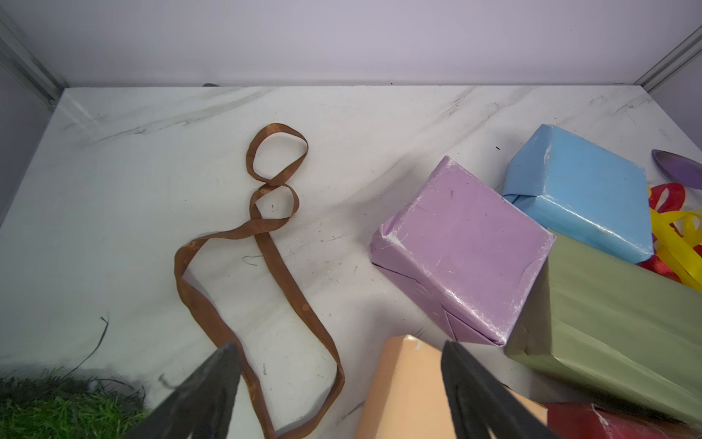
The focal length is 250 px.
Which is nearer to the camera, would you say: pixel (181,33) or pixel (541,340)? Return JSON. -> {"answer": "pixel (541,340)"}
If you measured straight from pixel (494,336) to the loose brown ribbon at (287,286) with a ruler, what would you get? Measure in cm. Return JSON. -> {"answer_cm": 20.4}
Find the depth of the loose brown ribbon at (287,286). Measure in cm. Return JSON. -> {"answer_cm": 27.9}
